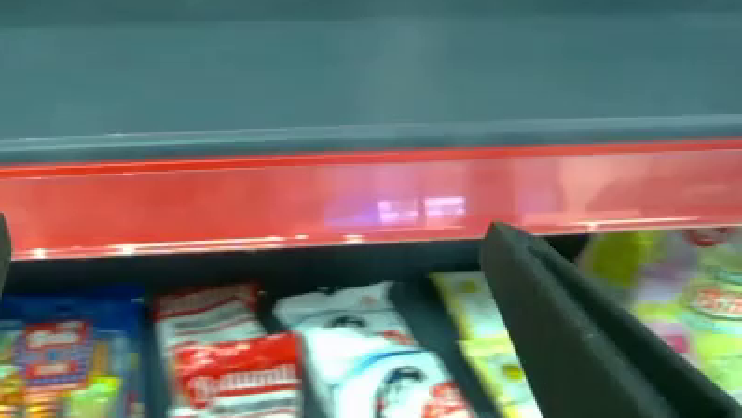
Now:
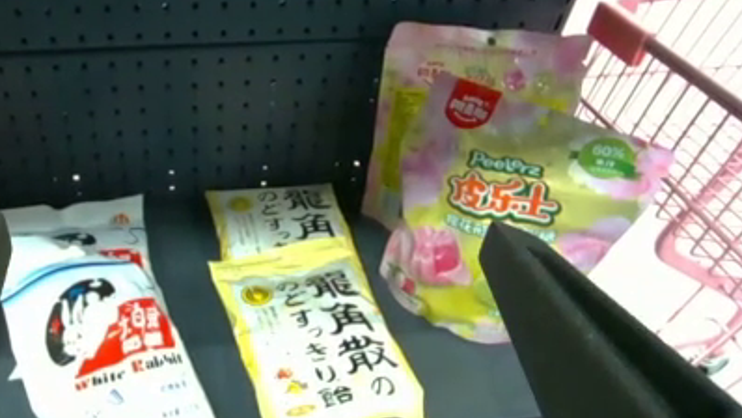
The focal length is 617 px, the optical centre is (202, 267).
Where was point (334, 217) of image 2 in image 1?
hidden
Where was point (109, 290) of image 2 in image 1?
[420, 375]
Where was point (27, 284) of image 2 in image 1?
[351, 371]
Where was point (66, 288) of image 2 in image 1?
[383, 374]
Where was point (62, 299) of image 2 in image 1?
[381, 383]
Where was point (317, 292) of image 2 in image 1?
hidden
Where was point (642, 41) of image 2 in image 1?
out of view
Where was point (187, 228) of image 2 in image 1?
[422, 307]
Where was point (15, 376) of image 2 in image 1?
out of view
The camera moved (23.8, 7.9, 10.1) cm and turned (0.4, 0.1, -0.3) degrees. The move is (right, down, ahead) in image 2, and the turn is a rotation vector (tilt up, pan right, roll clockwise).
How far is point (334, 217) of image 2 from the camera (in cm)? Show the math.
Match in image 1: hidden, so can't triangulate
Depth by eye ≈ 51.0 cm
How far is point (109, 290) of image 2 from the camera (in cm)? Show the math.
Match in image 1: (420, 375)
Lens distortion: small
Corrected for the turn = (420, 375) rotated by (-0.4, -0.1, 0.3) degrees = (418, 381)
Shift in x = 418 − 109 = 309 px
Pixels from centre = 418 − 202 = 216 px
Depth = (focal length × move right − pixels from centre × move ahead) / shift = (617 × 23.8 − 216 × 10.1) / 309 = (14684.6 − 2181.6) / 309 = 12503 / 309 = 40.5 cm
